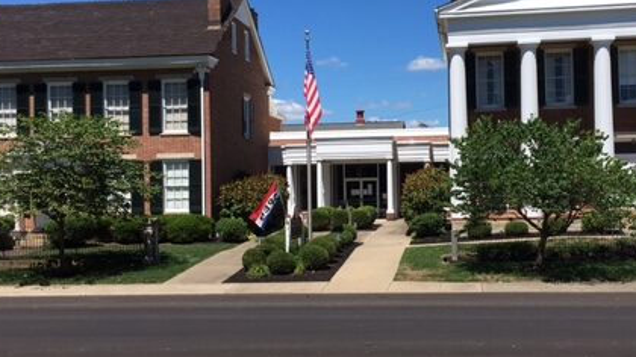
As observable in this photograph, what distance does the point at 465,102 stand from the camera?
29609 millimetres

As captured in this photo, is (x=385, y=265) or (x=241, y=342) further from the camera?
(x=385, y=265)

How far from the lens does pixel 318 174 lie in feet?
123

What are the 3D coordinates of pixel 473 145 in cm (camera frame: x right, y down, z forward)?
(415, -87, 2003)

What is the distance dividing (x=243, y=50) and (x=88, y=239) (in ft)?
38.2

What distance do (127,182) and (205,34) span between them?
10922 mm

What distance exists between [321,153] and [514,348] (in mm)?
25800

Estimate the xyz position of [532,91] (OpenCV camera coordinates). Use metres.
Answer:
(8.20, -3.33, 28.51)

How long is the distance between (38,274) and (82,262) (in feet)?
5.33

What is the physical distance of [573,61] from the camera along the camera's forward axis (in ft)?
96.7

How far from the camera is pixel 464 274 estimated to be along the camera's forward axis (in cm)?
2014

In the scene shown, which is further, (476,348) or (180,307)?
(180,307)

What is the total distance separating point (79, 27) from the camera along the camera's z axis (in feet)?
111

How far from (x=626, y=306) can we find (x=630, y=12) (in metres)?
16.4

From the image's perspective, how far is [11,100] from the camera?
32.1 metres

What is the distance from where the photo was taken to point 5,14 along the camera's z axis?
35983 mm

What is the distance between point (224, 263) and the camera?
23862 millimetres

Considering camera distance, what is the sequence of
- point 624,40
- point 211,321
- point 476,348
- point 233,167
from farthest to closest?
1. point 233,167
2. point 624,40
3. point 211,321
4. point 476,348

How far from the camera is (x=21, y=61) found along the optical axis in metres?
31.3

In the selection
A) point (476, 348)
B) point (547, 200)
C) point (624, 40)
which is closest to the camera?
point (476, 348)

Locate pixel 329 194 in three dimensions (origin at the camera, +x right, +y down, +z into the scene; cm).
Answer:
(58, 79, 3809)

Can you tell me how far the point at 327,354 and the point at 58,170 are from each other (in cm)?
1372

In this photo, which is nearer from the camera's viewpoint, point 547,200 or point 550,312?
point 550,312
